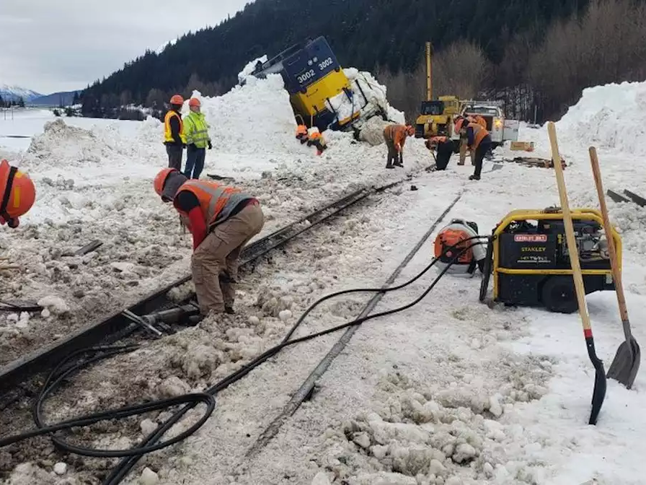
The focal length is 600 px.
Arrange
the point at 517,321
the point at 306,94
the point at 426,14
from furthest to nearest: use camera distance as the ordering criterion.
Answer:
the point at 426,14, the point at 306,94, the point at 517,321

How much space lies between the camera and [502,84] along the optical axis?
2414 inches

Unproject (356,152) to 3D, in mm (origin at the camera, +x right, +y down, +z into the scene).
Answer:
(1076, -2927, 19609)

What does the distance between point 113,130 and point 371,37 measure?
6567 centimetres

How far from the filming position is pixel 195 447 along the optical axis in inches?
127

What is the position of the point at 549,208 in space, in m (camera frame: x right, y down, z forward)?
(2.08, -0.31, 5.69)

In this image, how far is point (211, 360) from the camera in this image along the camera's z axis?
414cm

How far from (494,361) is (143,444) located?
2511 millimetres

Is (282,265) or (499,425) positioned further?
(282,265)

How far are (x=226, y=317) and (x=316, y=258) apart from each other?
8.18 ft

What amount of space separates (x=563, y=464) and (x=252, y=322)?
2.65 metres

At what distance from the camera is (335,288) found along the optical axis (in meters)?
6.07

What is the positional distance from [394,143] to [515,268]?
11.7 meters

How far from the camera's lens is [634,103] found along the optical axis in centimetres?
2517

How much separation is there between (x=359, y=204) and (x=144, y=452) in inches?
329

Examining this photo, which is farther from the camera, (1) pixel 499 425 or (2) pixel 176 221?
(2) pixel 176 221

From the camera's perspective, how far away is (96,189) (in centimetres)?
1095

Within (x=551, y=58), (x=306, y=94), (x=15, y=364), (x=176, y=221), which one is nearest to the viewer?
(x=15, y=364)

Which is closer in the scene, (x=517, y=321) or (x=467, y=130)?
(x=517, y=321)

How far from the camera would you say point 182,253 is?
7471 millimetres

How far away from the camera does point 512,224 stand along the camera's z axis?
5.50 metres

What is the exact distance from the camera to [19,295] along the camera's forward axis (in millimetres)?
5607

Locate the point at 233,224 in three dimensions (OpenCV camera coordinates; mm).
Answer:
(-751, -155, 4983)
